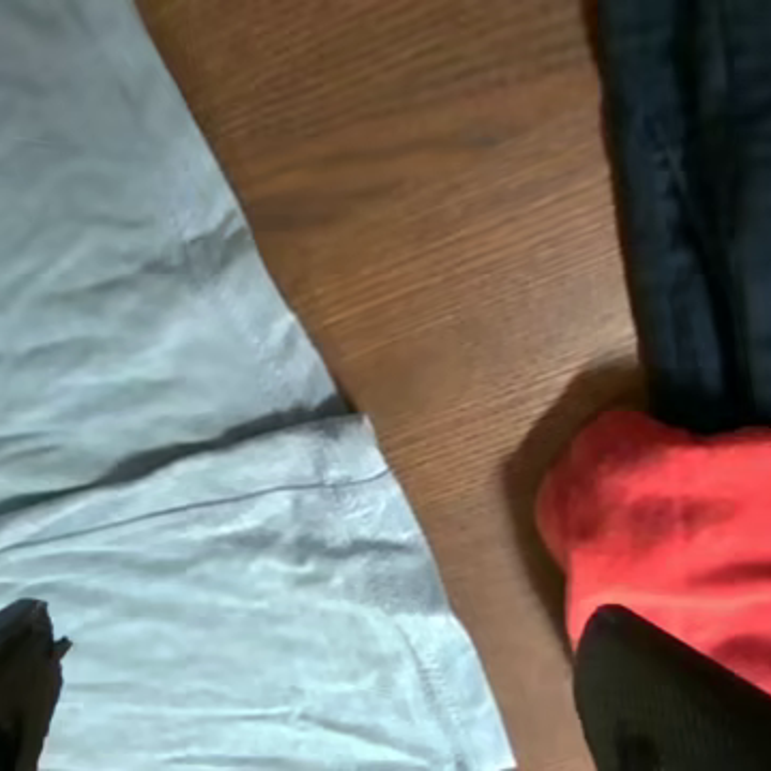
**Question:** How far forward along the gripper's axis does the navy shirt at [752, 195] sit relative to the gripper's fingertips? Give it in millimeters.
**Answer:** 105 millimeters

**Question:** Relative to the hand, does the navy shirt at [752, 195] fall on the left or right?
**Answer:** Right

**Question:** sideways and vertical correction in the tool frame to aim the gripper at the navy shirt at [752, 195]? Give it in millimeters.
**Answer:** Right 108 millimeters, then up 42 millimeters

